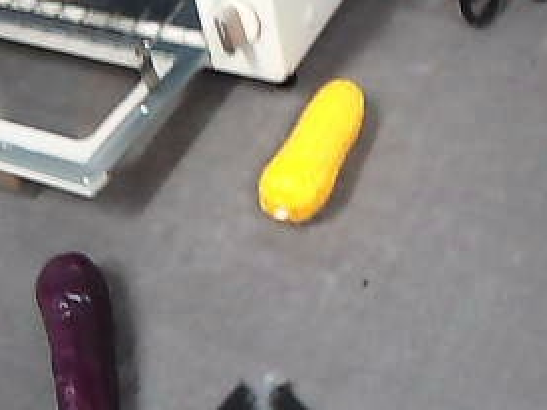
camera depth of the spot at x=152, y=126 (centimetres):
64.5
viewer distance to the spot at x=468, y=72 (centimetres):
68.7
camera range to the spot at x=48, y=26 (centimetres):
73.6
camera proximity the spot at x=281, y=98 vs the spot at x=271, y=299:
spot at x=271, y=299
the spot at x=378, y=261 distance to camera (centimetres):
58.1
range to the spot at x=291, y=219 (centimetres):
59.8
